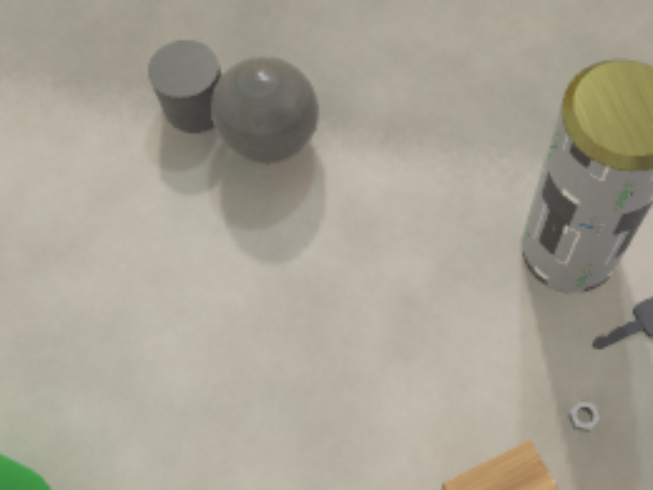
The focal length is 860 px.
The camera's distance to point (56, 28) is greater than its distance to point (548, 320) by 10.4 cm.
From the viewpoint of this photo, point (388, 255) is 46.3 cm away.
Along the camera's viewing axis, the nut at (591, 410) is 41.1 cm out.
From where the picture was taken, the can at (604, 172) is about 33.4 cm away.
